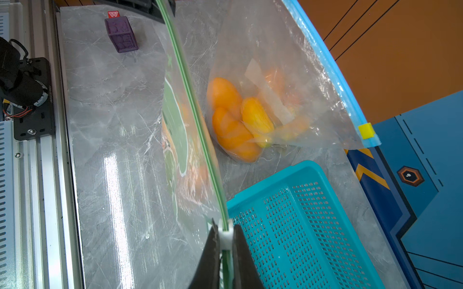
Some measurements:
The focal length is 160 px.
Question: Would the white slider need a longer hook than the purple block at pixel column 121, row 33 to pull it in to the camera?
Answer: no

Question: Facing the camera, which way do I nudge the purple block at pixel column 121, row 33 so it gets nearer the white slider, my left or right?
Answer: left

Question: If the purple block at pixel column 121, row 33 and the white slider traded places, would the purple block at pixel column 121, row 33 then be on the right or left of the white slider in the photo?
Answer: right

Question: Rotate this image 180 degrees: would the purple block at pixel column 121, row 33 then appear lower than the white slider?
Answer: yes

